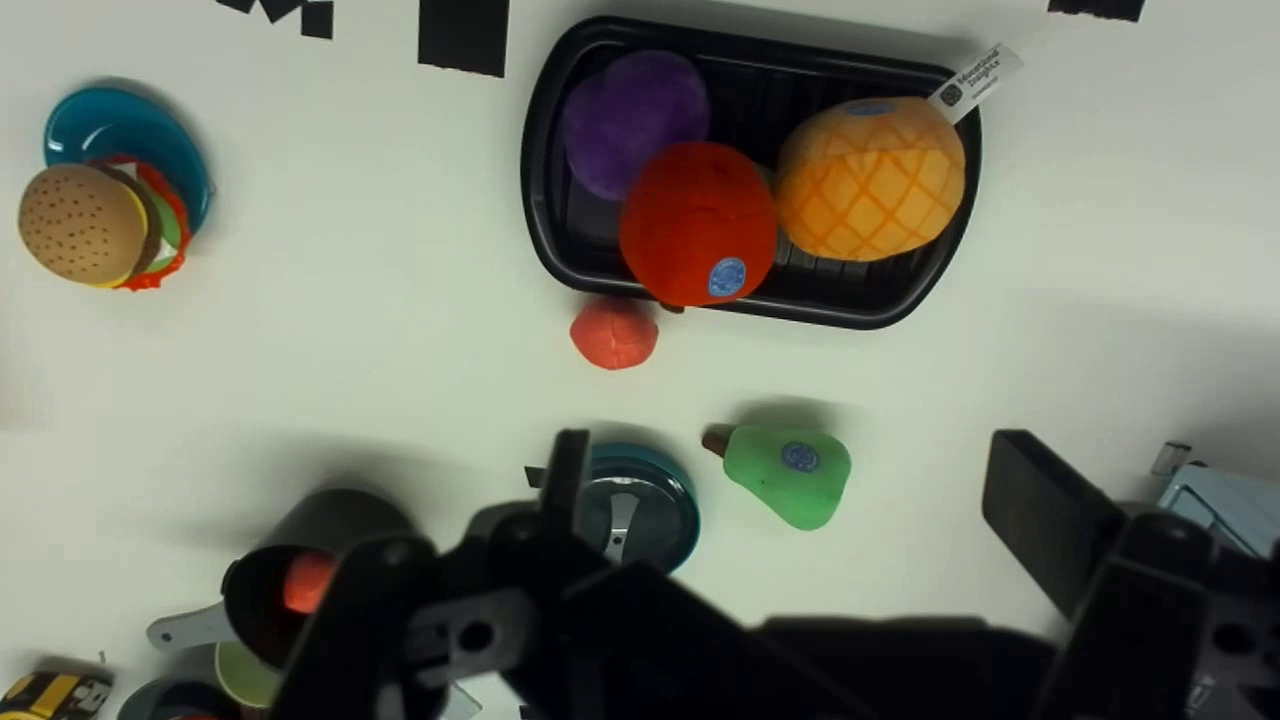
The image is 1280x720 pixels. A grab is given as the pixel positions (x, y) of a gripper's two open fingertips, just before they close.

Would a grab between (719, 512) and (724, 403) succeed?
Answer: No

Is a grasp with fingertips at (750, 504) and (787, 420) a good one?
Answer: Yes

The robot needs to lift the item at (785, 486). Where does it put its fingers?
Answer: [[765, 511], [820, 423]]

